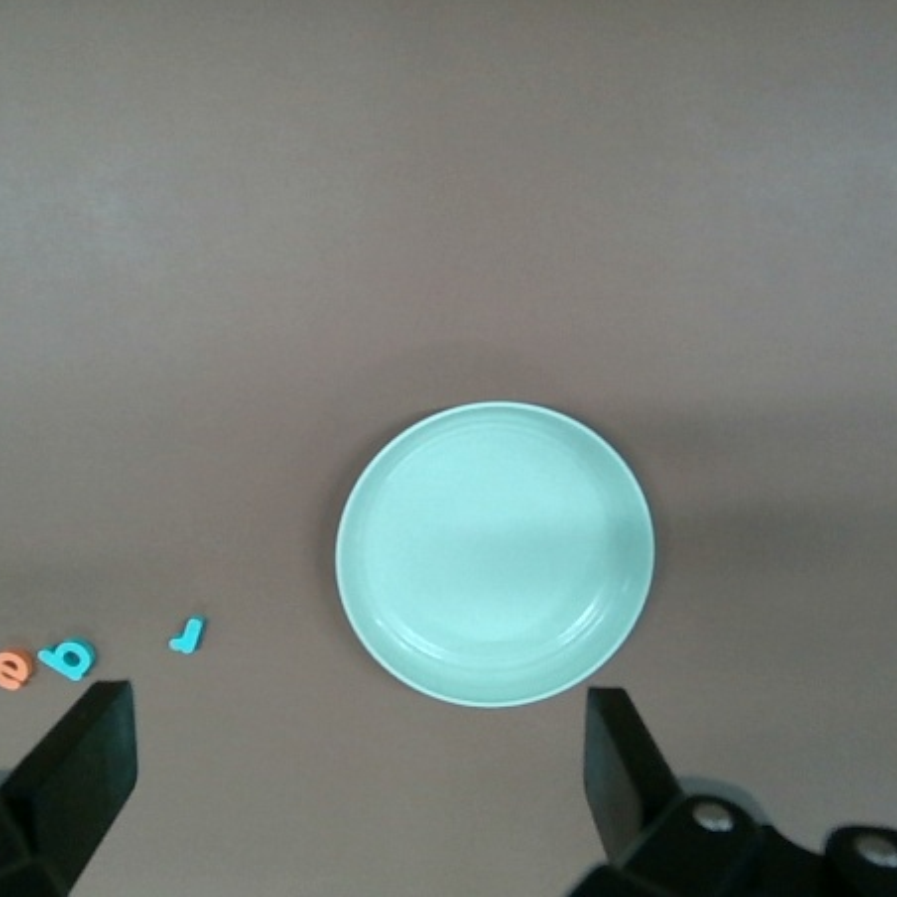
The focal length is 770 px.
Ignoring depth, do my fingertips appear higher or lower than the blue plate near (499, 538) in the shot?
lower
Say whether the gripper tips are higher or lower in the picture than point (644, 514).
lower
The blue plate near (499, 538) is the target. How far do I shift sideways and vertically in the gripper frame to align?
right: 6.6 cm and down: 5.3 cm
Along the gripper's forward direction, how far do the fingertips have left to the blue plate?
32.8 cm
